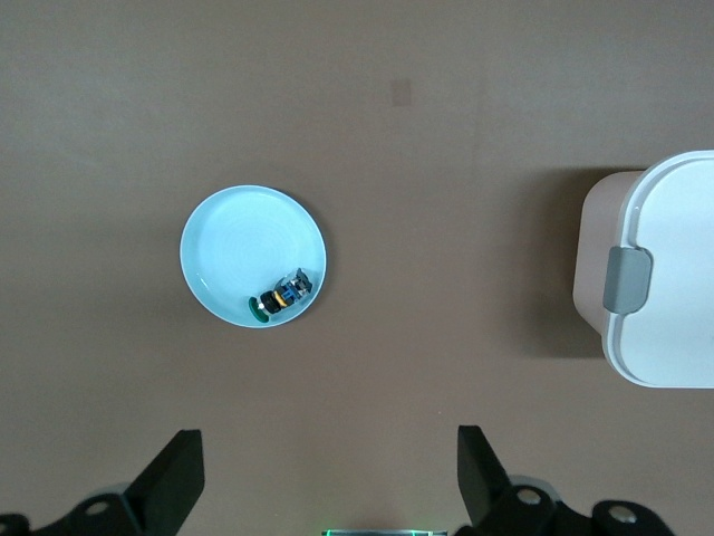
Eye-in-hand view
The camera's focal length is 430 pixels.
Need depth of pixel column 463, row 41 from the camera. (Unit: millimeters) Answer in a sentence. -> The camera is separated from pixel column 463, row 41 by 498 mm.
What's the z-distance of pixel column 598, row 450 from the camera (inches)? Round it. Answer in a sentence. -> In camera coordinates, pixel column 598, row 450 has a depth of 25 in.
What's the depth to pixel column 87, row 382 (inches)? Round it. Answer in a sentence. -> The estimated depth of pixel column 87, row 382 from the camera is 24 in.
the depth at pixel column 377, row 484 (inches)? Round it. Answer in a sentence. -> In camera coordinates, pixel column 377, row 484 has a depth of 26 in.
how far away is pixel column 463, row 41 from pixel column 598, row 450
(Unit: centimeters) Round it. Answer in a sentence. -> distance from pixel column 598, row 450 to pixel column 463, row 41 is roughly 60 cm
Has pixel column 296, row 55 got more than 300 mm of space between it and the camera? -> yep
